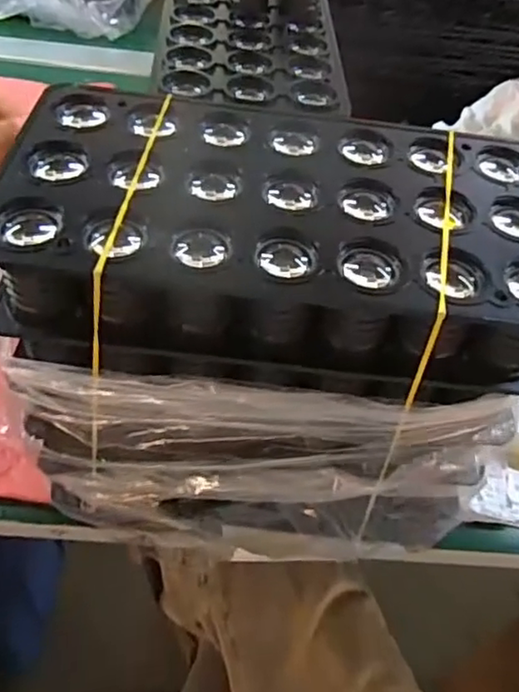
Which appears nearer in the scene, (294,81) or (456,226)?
(456,226)

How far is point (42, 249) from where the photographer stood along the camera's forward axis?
0.625 ft

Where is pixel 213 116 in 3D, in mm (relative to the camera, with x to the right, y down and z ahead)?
(-18, -89, 240)

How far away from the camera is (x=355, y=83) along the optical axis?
0.541 m

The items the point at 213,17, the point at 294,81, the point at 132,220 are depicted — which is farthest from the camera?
the point at 213,17

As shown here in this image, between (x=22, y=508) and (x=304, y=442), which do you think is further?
(x=22, y=508)

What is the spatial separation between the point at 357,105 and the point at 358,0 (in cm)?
8.3

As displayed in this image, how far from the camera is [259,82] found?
0.317 metres

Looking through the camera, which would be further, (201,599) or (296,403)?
(201,599)

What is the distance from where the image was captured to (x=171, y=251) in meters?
0.197

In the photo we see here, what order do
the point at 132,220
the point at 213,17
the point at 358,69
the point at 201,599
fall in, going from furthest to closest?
the point at 201,599
the point at 358,69
the point at 213,17
the point at 132,220

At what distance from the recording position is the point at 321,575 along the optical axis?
0.543 m

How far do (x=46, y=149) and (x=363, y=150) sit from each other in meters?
0.115

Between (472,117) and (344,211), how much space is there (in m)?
0.371

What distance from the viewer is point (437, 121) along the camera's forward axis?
53.0cm

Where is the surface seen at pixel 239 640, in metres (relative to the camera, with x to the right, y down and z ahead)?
(-0.016, 0.249, 0.554)

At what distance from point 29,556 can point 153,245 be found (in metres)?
0.876

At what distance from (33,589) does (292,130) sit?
902mm

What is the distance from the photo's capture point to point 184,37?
1.121 ft

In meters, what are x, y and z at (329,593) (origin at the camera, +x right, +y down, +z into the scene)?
(0.059, 0.204, 0.537)

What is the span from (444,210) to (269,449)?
110 mm

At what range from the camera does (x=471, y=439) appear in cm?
24.1

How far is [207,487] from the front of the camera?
0.270 meters
